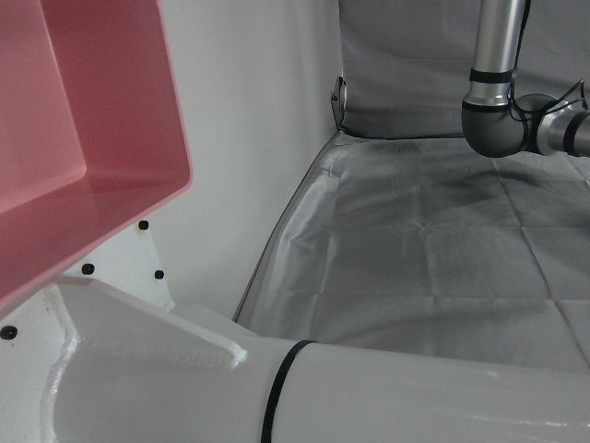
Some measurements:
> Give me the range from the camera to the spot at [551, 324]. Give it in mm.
I'd say 610 mm.
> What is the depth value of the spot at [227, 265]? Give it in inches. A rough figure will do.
That's 25 in.
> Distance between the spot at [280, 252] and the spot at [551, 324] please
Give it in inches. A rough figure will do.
17 in
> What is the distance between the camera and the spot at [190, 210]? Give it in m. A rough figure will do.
Maybe 0.53 m.
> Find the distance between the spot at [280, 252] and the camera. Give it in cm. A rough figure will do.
The depth is 79 cm.
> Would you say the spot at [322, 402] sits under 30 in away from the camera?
Yes.
